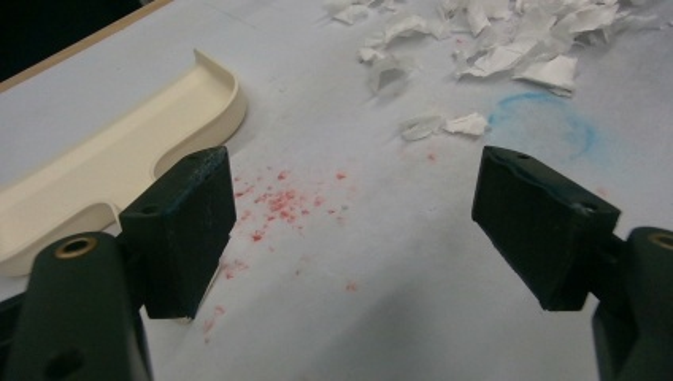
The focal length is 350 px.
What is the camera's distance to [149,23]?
35.3cm

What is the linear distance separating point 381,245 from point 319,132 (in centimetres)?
8.1

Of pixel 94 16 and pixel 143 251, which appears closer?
pixel 143 251

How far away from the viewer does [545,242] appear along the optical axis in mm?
79

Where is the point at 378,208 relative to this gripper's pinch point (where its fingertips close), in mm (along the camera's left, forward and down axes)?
(-14, 51, 13)

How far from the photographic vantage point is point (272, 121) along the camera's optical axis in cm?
21.3

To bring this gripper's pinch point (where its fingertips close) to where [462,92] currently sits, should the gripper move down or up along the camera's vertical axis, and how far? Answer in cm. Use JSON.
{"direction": "up", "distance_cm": 5.0}

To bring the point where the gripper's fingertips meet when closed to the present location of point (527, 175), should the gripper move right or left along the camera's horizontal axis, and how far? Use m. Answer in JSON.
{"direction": "right", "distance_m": 0.043}

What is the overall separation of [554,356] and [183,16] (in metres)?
0.396

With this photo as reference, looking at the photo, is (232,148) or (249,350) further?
(232,148)

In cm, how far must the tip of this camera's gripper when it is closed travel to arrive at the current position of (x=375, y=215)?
5.3

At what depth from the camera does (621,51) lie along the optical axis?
184 millimetres

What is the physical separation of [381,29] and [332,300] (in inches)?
7.83

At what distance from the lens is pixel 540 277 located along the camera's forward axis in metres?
0.081

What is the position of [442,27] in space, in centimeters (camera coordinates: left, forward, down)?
(-7.1, 23.3, -11.1)

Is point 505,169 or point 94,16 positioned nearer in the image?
point 505,169

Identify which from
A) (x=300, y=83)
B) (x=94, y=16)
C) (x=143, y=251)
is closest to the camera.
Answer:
(x=143, y=251)

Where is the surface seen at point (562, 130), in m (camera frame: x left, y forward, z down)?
(-0.107, 0.162, -0.028)

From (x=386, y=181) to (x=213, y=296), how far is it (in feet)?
0.309

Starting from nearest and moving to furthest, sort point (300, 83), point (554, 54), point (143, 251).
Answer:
point (143, 251), point (554, 54), point (300, 83)

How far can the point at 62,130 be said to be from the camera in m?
0.261

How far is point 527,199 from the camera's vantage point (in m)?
0.084

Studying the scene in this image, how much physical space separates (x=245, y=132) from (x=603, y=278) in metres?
0.188

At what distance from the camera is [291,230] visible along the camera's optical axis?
161mm

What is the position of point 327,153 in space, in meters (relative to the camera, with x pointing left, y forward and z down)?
(0.005, 0.186, -0.020)

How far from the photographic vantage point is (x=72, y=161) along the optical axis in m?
0.232
